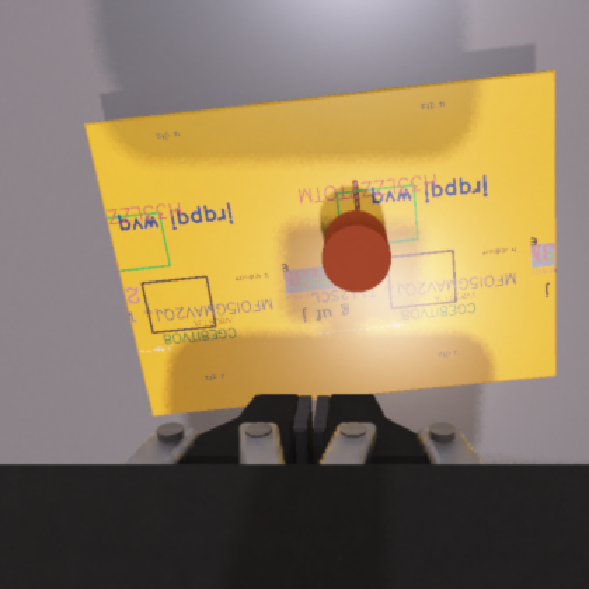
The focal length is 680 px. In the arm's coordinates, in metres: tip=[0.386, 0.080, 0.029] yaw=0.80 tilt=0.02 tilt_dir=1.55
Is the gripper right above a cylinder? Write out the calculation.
Cylinder: pixel (356, 251)
Spot straight below the gripper: (332, 279)
Error right in the picture ~ 0.009 m
Error up in the picture ~ 0.010 m
Picture right, in the arm's axes = (cos(yaw), sin(yaw)) = (cos(0.80), sin(0.80)) = (0.697, 0.717)
Picture up, in the arm's axes = (-sin(yaw), cos(yaw)) = (-0.717, 0.697)
Move = error right * picture right + error up * picture up = 0.009 * (0.697, 0.717) + 0.010 * (-0.717, 0.697) = (-0.001, 0.013) m
Target = tip + move = (0.386, 0.080) + (-0.001, 0.013) = (0.385, 0.093) m
Length of the move = sqrt((-0.001)**2 + 0.013**2) = 0.013 m
Lined up (within 0.02 m)? 0.013 < 0.02, so yes
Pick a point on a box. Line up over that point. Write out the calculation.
Box: pixel (267, 213)
Spot straight below the gripper: (332, 279)
Error right in the picture ~ -0.027 m
Error up in the picture ~ 0.019 m
Picture right, in the arm's axes = (cos(yaw), sin(yaw)) = (cos(0.80), sin(0.80)) = (0.697, 0.717)
Picture up, in the arm's axes = (-sin(yaw), cos(yaw)) = (-0.717, 0.697)
Move = error right * picture right + error up * picture up = -0.027 * (0.697, 0.717) + 0.019 * (-0.717, 0.697) = (-0.032, -0.006) m
Target = tip + move = (0.386, 0.080) + (-0.032, -0.006) = (0.354, 0.074) m
Length of the move = sqrt((-0.032)**2 + (-0.006)**2) = 0.033 m
Lined up to begin with (within 0.02 m)? 0.033 >= 0.02, so no
